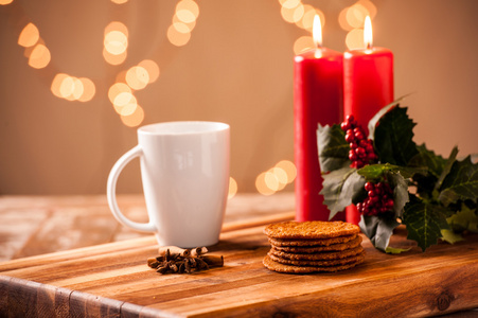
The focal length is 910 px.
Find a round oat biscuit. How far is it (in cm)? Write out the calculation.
Location: (302, 268)
Edge pixels: (264, 265), (357, 264)
Size in the image = sqrt((357 - 264)^2 + (265 - 264)^2) = 93 px
True size: about 7.6 cm
Depth = focal length * true size / size in the image = 910 * 7.6 / 93 = 74.4 cm
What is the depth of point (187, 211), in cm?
82.3
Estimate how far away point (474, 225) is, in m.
0.837
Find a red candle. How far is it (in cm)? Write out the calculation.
Location: (367, 87)
Edge pixels: (354, 223), (369, 19)
Size in the image = sqrt((369 - 354)^2 + (223 - 19)^2) = 205 px
True size: about 18.8 cm
Depth = focal length * true size / size in the image = 910 * 18.8 / 205 = 83.5 cm
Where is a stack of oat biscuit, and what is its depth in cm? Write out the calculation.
Location: (313, 246)
Edge pixels: (270, 249), (360, 245)
Size in the image = sqrt((360 - 270)^2 + (249 - 245)^2) = 90 px
True size: about 7.3 cm
Depth = focal length * true size / size in the image = 910 * 7.3 / 90 = 73.8 cm
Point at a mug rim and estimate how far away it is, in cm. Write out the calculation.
Location: (183, 124)
Edge pixels: (138, 129), (229, 126)
Size in the image = sqrt((229 - 138)^2 + (129 - 126)^2) = 91 px
True size: about 8.7 cm
Depth = focal length * true size / size in the image = 910 * 8.7 / 91 = 87.0 cm
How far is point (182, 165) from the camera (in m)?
0.809
